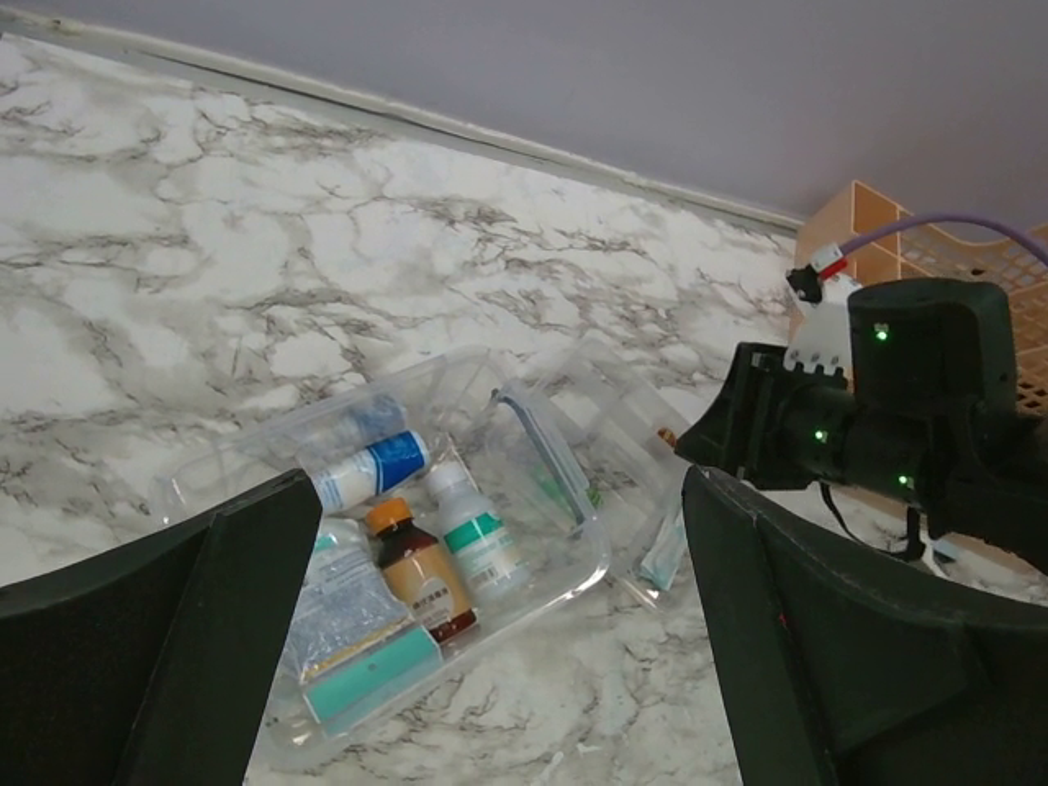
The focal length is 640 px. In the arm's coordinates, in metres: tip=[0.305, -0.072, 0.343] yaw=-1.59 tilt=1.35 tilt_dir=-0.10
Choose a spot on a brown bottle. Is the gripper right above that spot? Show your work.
Brown bottle: pixel (416, 569)
Going straight down, the gripper lands at: (351, 627)
Error right in the image ~ 0.037 m
Error up in the image ~ 0.039 m
Image right, in the arm's axes = (cos(yaw), sin(yaw)) = (cos(-1.59), sin(-1.59)) = (-0.019, -1.000)
Image up, in the arm's axes = (-sin(yaw), cos(yaw)) = (1.000, -0.019)
Move = error right * image right + error up * image up = 0.037 * (-0.019, -1.000) + 0.039 * (1.000, -0.019) = (0.038, -0.038) m
New position = tip + move = (0.305, -0.072) + (0.038, -0.038) = (0.343, -0.110) m
Distance to move = sqrt(0.038**2 + (-0.038)**2) = 0.054 m
Lined up (within 0.02 m)? 0.054 >= 0.02, so no
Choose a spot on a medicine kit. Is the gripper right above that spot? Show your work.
Medicine kit: pixel (470, 442)
Going straight down, the gripper lands at: (351, 627)
Error right in the image ~ 0.081 m
Error up in the image ~ 0.150 m
Image right, in the arm's axes = (cos(yaw), sin(yaw)) = (cos(-1.59), sin(-1.59)) = (-0.019, -1.000)
Image up, in the arm's axes = (-sin(yaw), cos(yaw)) = (1.000, -0.019)
Move = error right * image right + error up * image up = 0.081 * (-0.019, -1.000) + 0.150 * (1.000, -0.019) = (0.148, -0.084) m
New position = tip + move = (0.305, -0.072) + (0.148, -0.084) = (0.453, -0.156) m
Distance to move = sqrt(0.148**2 + (-0.084)**2) = 0.170 m
Lined up (within 0.02 m)? 0.170 >= 0.02, so no
